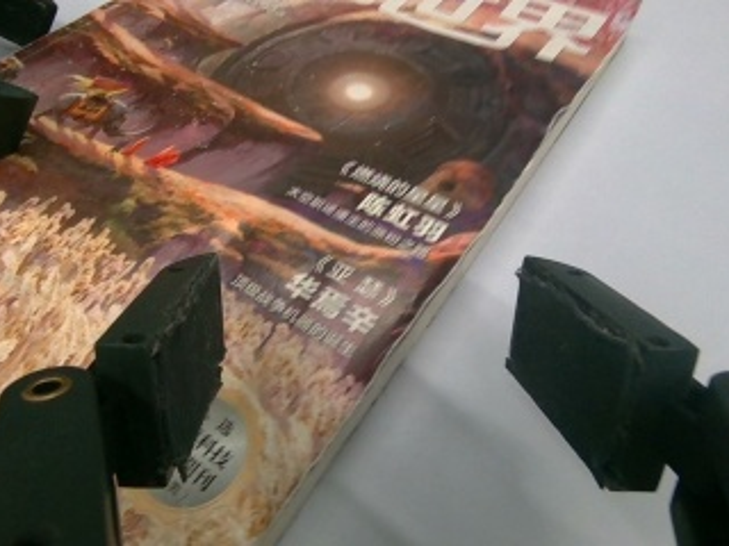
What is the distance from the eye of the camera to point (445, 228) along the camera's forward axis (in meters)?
0.131

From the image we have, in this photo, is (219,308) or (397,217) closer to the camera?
(219,308)

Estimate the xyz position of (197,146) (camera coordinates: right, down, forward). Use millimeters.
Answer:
(-51, -39, 148)

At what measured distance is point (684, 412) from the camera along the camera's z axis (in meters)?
0.066

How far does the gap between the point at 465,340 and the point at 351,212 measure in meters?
0.045

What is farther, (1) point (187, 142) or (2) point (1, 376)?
(1) point (187, 142)

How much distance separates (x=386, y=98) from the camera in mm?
164

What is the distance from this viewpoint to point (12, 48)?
18.2cm

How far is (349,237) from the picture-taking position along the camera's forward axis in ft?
0.426

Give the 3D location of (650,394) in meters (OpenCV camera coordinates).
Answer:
(0.037, 0.016, 0.068)

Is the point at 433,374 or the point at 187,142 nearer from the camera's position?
the point at 433,374

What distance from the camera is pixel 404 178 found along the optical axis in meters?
0.143

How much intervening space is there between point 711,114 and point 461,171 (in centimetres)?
10.6

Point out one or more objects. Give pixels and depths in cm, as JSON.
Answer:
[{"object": "magazine", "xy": [301, 205], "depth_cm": 13.7}]

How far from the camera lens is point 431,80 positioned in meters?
0.171

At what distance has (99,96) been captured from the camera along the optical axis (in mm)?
160

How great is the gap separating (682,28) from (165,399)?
247mm

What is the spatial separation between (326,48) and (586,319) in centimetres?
14.5
